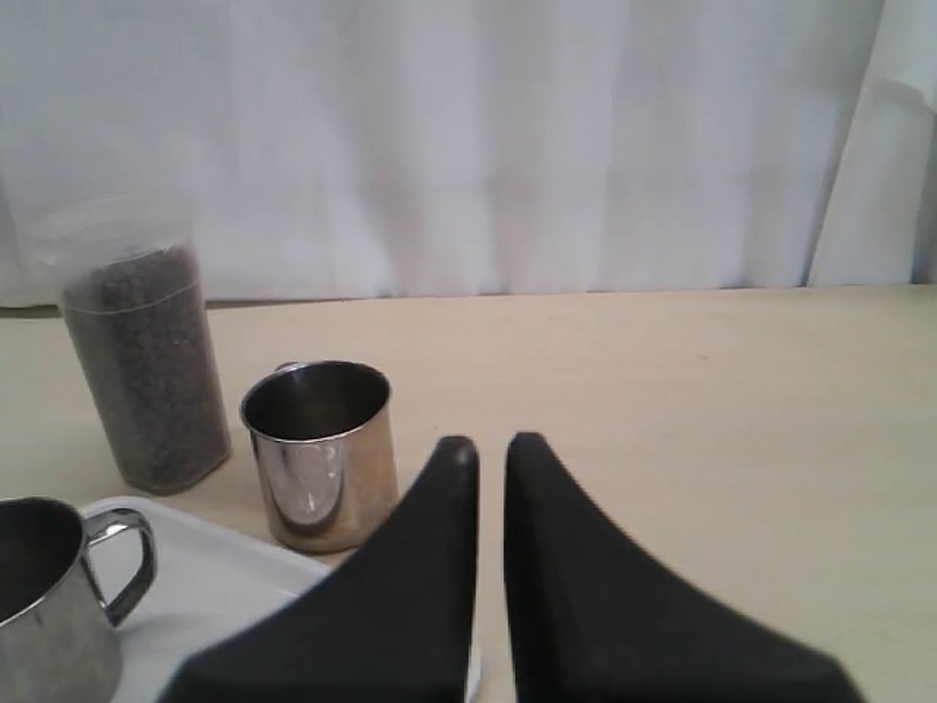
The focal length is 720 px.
the table mug at column 316, row 418 real-world length ... 110 mm
the table mug at column 316, row 418 est. width ... 74 mm
max dimension of the container at column 114, row 257 ... 184 mm
